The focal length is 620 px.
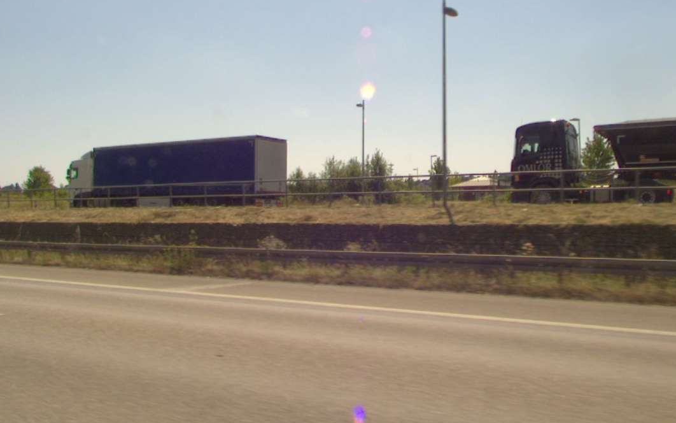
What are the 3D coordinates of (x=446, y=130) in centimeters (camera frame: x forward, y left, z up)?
(1942, -339, 244)

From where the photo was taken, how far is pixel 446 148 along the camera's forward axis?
19394mm

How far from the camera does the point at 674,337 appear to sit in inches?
322

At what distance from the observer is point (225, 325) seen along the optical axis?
9317 millimetres

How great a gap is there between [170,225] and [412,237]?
996cm

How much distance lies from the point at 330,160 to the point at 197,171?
2092 cm

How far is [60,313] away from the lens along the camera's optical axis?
416 inches

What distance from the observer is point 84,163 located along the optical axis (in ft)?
135

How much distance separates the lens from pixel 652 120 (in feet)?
73.3

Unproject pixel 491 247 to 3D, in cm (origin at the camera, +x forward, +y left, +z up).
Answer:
(1629, -403, -90)

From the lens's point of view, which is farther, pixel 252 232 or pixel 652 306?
pixel 252 232

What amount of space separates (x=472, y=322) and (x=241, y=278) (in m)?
8.42

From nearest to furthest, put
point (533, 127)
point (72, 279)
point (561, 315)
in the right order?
point (561, 315), point (72, 279), point (533, 127)

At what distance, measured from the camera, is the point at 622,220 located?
14774 millimetres

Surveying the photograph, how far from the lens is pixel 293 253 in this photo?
16.4 metres

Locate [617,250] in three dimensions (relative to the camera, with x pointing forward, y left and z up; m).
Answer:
(14.61, -6.63, -0.90)

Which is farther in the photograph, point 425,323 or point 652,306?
point 652,306

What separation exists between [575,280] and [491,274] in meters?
3.72

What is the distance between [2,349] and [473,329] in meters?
6.10

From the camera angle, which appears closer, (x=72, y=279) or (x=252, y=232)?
(x=72, y=279)

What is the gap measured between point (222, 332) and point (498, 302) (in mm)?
5674

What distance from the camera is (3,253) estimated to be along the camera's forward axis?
24156 mm

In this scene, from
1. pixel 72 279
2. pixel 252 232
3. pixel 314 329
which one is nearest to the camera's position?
pixel 314 329
